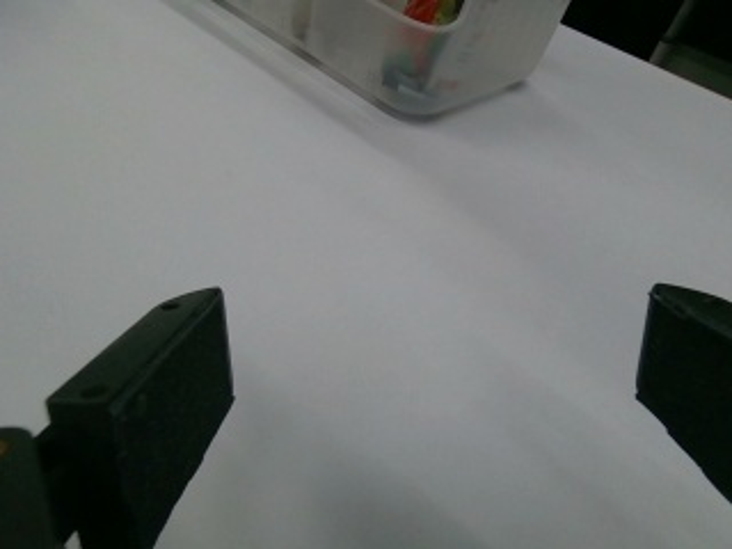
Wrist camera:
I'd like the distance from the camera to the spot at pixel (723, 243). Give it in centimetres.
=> 23 centimetres
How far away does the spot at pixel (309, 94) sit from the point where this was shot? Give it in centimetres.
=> 27 centimetres
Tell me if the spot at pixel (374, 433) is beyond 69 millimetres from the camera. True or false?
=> true
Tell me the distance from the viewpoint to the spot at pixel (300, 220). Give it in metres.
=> 0.20 metres
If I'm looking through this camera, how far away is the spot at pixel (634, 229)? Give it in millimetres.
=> 229 millimetres
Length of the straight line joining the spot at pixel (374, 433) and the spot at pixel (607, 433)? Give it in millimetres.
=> 73 millimetres
